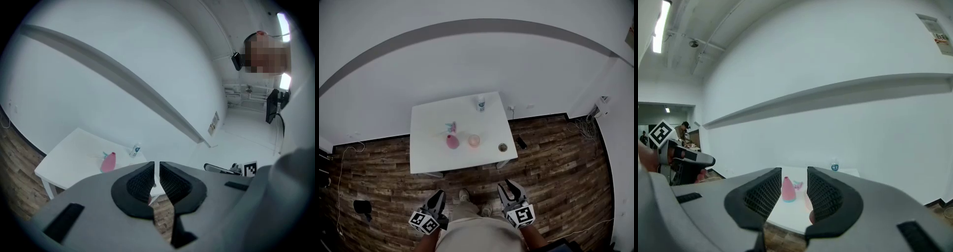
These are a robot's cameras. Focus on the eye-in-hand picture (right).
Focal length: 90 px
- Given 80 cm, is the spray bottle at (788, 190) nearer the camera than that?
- yes
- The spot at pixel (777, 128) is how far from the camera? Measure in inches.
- 42.3 in
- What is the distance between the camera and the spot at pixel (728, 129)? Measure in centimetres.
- 159.7 cm
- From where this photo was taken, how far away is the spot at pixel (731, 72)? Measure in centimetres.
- 128.4 cm
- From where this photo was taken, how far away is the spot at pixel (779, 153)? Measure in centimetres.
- 107.5 cm
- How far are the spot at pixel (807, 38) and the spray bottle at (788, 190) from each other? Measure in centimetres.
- 123.5 cm
